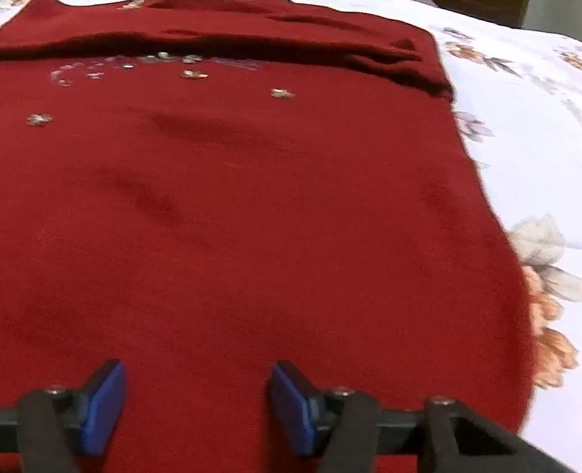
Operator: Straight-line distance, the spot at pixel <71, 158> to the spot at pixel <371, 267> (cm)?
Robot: approximately 17.1 cm
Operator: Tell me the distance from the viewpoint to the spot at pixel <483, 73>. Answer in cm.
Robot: approximately 43.8 cm
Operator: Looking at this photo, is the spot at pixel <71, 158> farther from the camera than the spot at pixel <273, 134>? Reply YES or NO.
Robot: NO
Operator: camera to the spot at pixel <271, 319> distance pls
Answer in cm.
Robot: approximately 17.6 cm
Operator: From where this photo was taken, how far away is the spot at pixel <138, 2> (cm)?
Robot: approximately 47.4 cm
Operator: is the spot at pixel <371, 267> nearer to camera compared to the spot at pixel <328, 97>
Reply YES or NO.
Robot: YES
